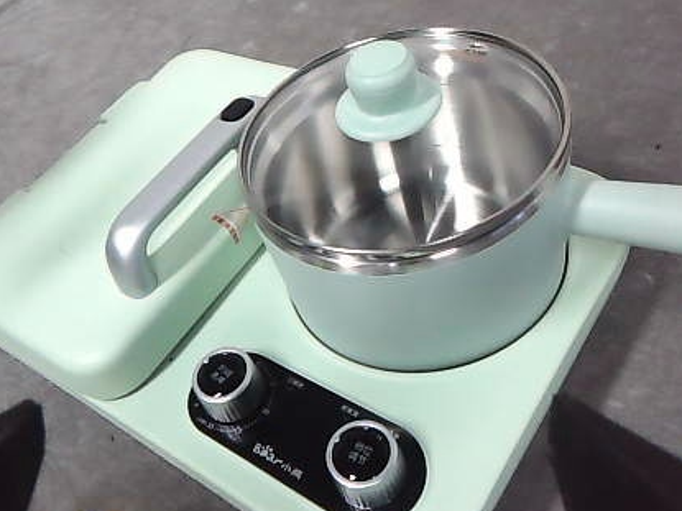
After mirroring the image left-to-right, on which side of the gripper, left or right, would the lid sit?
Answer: left
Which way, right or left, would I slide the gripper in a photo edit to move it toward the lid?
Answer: right
